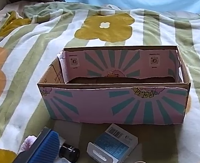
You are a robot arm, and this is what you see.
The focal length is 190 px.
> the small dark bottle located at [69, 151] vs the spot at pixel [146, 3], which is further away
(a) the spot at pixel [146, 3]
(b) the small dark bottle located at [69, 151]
a
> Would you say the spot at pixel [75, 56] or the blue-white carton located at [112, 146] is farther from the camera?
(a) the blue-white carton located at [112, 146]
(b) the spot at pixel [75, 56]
b
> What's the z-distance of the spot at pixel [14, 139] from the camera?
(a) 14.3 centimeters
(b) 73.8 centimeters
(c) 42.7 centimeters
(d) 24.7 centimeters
c
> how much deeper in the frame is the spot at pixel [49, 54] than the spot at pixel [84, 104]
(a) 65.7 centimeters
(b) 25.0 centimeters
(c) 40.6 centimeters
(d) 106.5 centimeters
b
